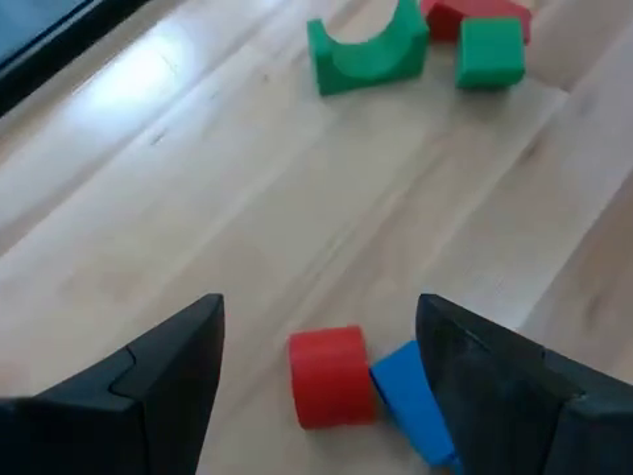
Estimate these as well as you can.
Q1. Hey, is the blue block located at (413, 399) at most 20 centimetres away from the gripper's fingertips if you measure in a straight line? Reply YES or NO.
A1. YES

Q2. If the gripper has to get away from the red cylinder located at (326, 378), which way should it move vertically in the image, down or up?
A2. Up

